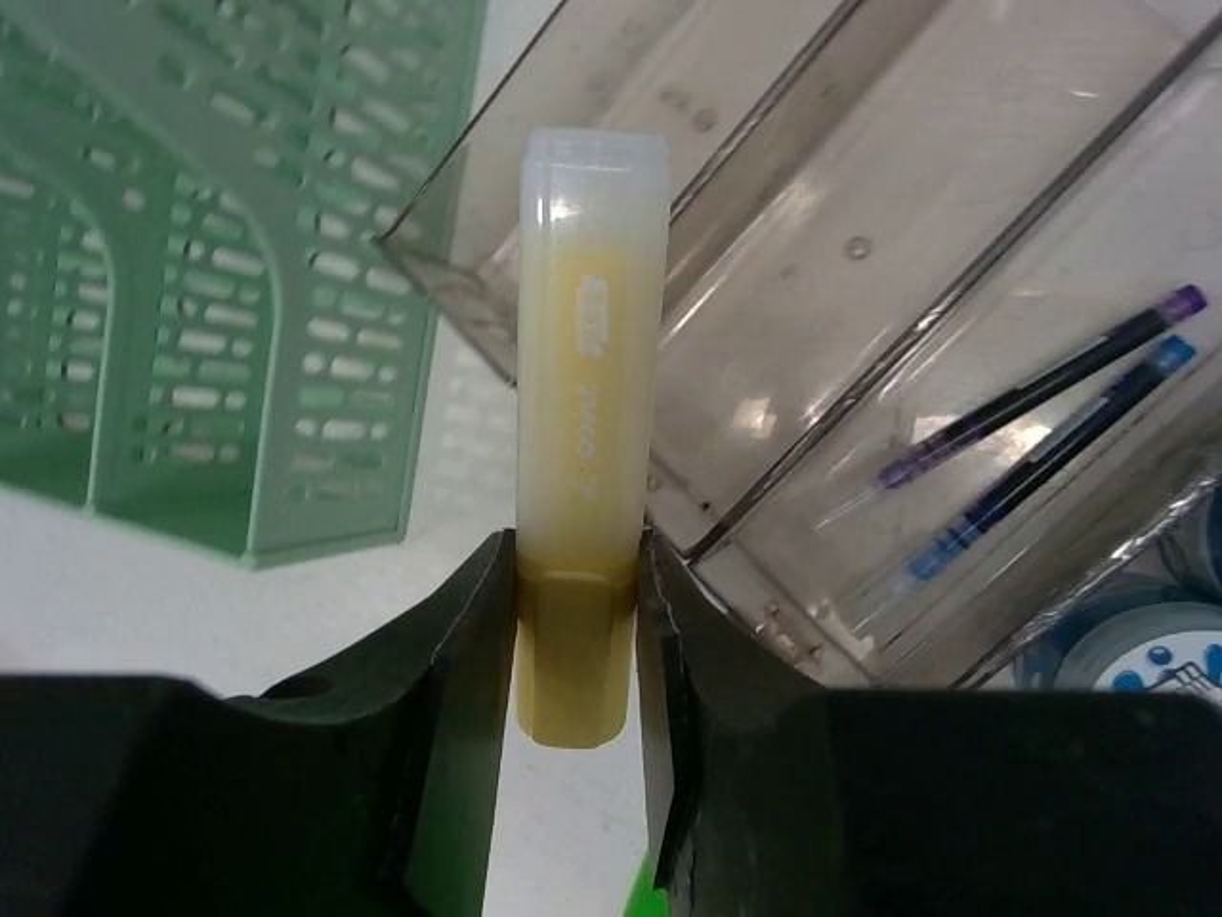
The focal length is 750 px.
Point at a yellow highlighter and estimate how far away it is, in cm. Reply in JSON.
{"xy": [596, 186], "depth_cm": 11.0}
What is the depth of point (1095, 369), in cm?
24.2
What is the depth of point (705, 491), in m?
0.292
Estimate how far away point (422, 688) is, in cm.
7.4
